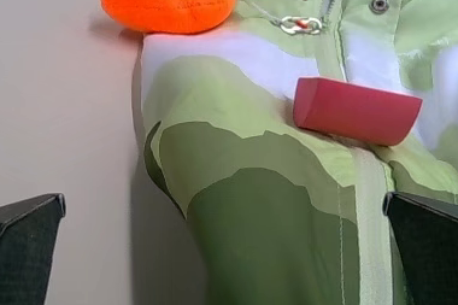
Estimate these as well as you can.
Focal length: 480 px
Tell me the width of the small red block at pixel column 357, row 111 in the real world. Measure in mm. I'd estimate 23 mm.
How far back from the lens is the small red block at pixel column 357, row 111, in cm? Around 19.9 cm.
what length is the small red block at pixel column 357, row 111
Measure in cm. Maybe 5.0 cm.
